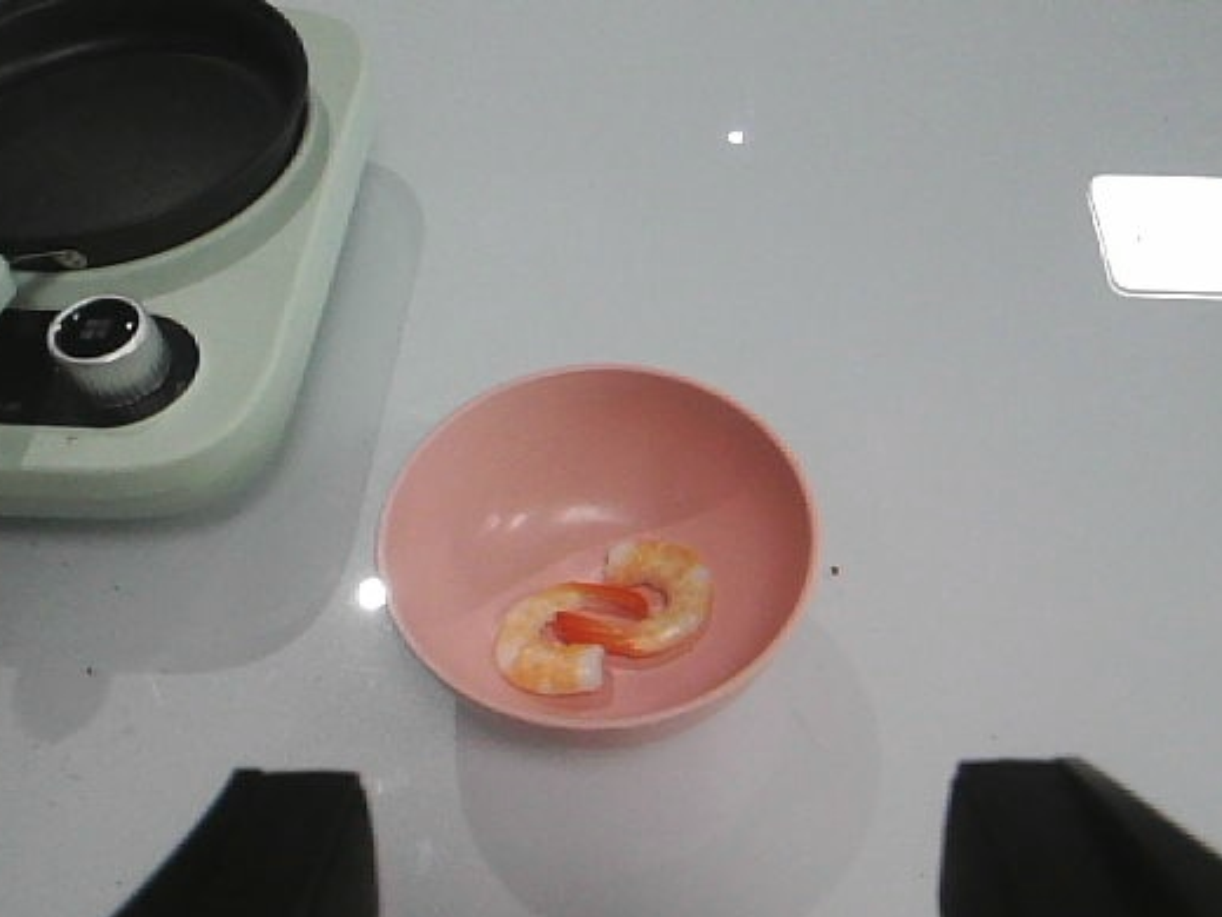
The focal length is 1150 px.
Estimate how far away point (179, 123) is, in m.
0.473
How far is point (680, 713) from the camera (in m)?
0.317
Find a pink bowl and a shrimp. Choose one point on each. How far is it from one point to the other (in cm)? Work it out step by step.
Pink bowl: pixel (560, 464), depth ≈ 40.6 cm
Shrimp: pixel (666, 565), depth ≈ 40.3 cm
Offset in the image plane ≈ 5.1 cm
Depth offset = 40.6 − 40.3 = 0.3 cm
Total distance = √(offset in the image plane² + depth offset²) = √(5.1² + 0.3²) = 5.1 cm
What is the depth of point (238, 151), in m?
0.463
